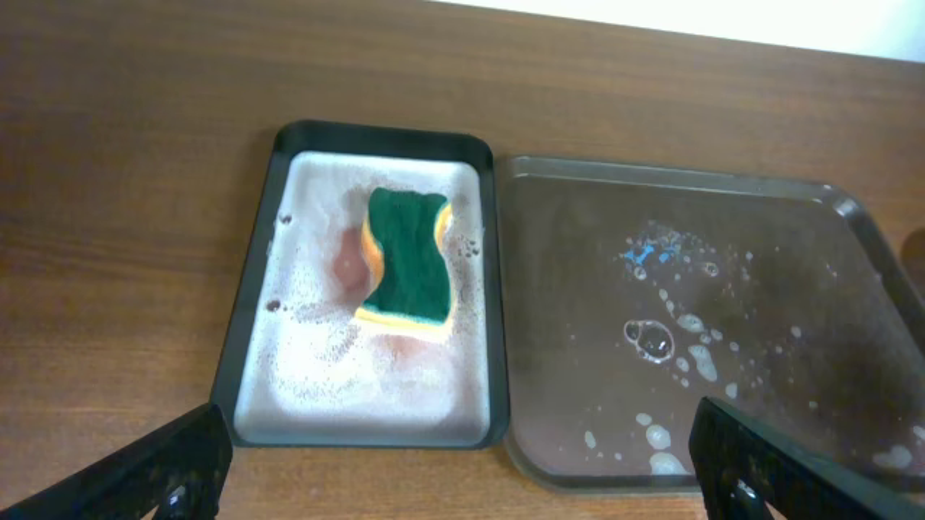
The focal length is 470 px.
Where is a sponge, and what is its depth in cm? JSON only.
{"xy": [406, 305], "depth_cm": 33.9}
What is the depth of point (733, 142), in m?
0.55
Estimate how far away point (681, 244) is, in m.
0.45
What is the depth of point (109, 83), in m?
0.45
